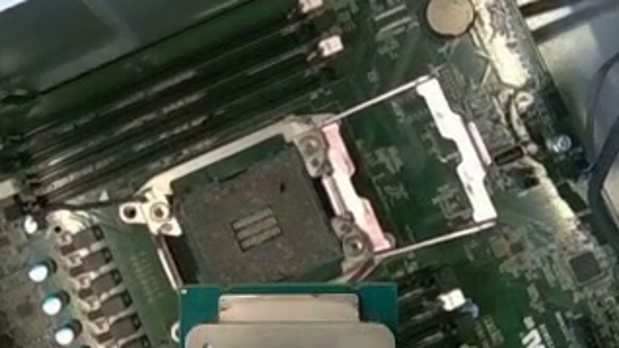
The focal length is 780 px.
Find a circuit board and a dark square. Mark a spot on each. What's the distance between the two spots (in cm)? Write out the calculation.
Circuit board: at (518, 313), depth ≈ 32.6 cm
Dark square: at (255, 226), depth ≈ 32.9 cm
Difference across the image ≈ 11.7 cm
Depth difference = 32.9 - 32.6 = 0.3 cm
Total distance = √(difference across the image² + depth difference²) = √(11.7² + 0.3²) = 11.7 cm
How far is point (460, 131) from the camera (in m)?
0.28
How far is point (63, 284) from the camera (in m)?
0.33
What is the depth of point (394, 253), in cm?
32.5
